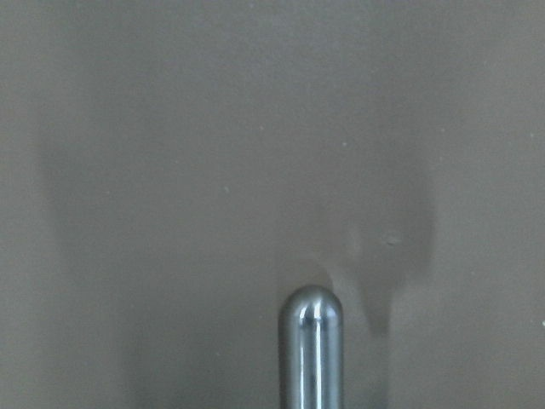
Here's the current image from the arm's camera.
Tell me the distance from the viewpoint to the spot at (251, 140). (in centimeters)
Around 16.0 centimetres.
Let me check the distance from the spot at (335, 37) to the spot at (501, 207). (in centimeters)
Best guess: 9.8 centimetres.
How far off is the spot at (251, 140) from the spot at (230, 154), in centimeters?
Somewhere around 1.1 centimetres.
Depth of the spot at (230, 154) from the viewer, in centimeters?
Looks like 16.2 centimetres.
